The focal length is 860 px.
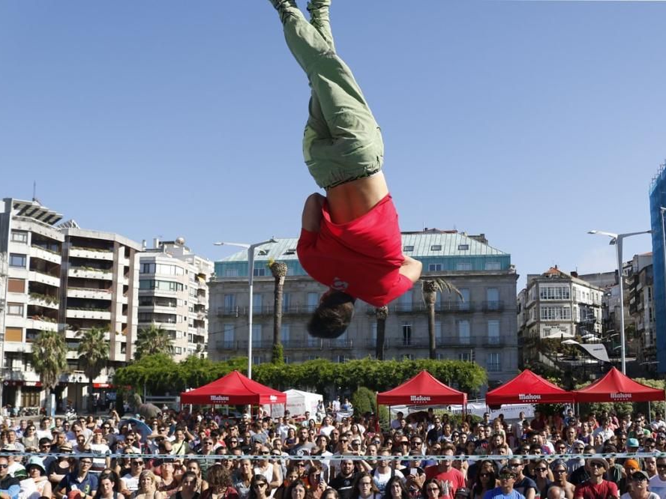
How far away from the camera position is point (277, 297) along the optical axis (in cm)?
5006

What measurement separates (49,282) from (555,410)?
189ft

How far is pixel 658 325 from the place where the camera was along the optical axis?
6271 cm

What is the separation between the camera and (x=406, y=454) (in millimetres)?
12344

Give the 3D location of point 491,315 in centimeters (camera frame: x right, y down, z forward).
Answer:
(1267, 530, 6886)

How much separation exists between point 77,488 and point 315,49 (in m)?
6.46

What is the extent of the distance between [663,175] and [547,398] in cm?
4144

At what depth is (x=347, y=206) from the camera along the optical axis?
701cm

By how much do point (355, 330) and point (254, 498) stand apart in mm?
60807

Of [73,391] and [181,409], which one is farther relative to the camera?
[73,391]

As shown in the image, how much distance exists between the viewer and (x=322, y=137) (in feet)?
23.1

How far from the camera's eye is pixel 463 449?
45.0 ft

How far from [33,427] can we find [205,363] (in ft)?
140

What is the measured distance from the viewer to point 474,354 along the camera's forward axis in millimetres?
69072

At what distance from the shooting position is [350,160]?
6.76 metres

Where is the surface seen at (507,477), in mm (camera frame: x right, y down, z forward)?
(1854, 2428, 9166)

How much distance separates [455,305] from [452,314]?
793 millimetres

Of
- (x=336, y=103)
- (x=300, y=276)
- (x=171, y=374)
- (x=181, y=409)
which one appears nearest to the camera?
(x=336, y=103)

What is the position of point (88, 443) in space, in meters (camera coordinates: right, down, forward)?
(-3.96, 3.16, 14.11)

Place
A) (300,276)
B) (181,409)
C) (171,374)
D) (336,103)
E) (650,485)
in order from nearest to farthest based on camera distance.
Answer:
1. (336,103)
2. (650,485)
3. (181,409)
4. (171,374)
5. (300,276)

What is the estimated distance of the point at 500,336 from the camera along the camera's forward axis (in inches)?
2708

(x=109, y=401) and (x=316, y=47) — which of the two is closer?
(x=316, y=47)
